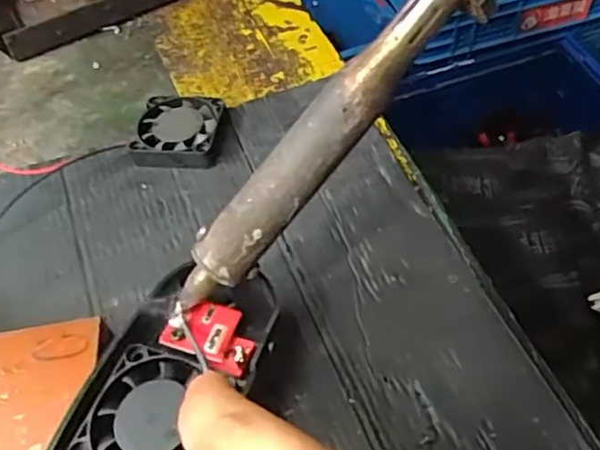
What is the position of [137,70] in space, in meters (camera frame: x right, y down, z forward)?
(-0.091, -0.087, 0.363)

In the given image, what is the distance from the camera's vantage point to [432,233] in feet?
0.908

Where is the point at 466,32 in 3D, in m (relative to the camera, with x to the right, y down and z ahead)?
(0.289, -0.334, 1.062)

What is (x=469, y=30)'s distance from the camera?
1.058 meters

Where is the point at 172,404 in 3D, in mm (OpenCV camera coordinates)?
(-40, 56, 209)

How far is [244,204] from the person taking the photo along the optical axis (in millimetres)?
210

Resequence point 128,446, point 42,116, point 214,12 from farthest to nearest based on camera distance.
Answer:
point 214,12 > point 42,116 > point 128,446

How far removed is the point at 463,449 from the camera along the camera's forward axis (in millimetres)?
221

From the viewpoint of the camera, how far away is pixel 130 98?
1.150ft

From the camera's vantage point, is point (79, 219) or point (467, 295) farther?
point (79, 219)

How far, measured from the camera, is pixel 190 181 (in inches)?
12.03

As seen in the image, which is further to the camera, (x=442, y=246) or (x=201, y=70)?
(x=201, y=70)

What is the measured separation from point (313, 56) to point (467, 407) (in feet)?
0.690

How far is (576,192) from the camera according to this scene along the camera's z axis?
418 millimetres

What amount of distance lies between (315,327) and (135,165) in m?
0.125

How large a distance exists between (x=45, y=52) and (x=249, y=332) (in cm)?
23.9

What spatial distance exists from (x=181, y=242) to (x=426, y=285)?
10.9 centimetres

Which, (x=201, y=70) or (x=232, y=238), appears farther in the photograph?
(x=201, y=70)

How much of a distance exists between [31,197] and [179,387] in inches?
5.62

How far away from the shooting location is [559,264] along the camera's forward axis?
0.421 metres

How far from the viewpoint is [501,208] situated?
1.459ft

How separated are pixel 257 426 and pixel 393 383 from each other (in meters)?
0.108

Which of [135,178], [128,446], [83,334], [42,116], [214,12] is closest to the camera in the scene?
[128,446]
